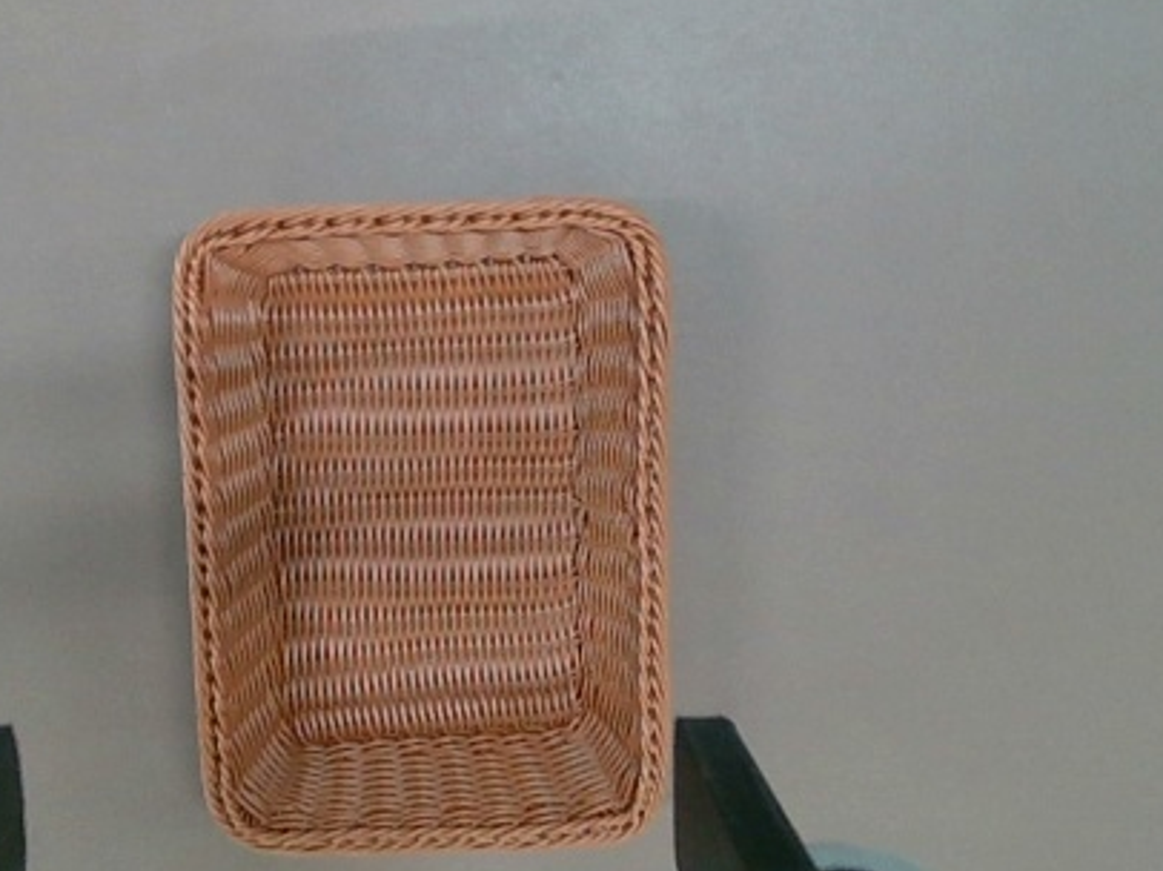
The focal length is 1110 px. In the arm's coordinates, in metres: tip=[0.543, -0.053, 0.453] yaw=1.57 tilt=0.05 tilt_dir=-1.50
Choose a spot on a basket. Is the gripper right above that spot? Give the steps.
Basket: pixel (425, 388)
Going straight down, the gripper lands at: (434, 349)
Gap right in the image: about -0.005 m
Gap up in the image: about -0.021 m
Image right, in the arm's axes = (cos(yaw), sin(yaw)) = (cos(1.57), sin(1.57)) = (0.001, 1.000)
Image up, in the arm's axes = (-sin(yaw), cos(yaw)) = (-1.000, 0.001)
Move = gap right * image right + gap up * image up = -0.005 * (0.001, 1.000) + (-0.021) * (-1.000, 0.001) = (0.021, -0.005) m
Goal = tip + move = (0.543, -0.053) + (0.021, -0.005) = (0.564, -0.058) m
Distance to move = sqrt(0.021^2 + (-0.005)^2) = 0.022 m
Lined up (within 0.02 m)? 0.022 >= 0.02, so no
